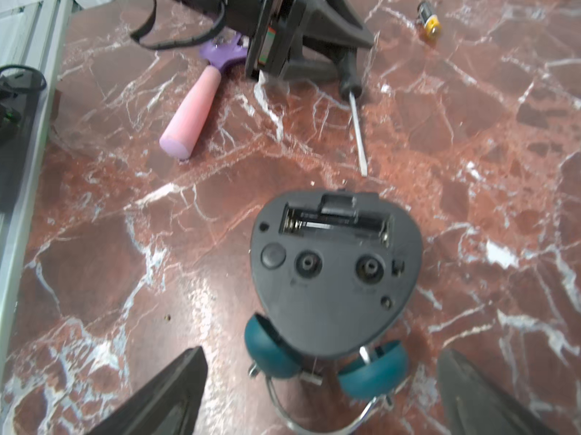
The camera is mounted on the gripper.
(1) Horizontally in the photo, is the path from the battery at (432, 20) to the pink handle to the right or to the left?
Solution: Left.
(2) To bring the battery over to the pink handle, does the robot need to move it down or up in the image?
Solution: Down.
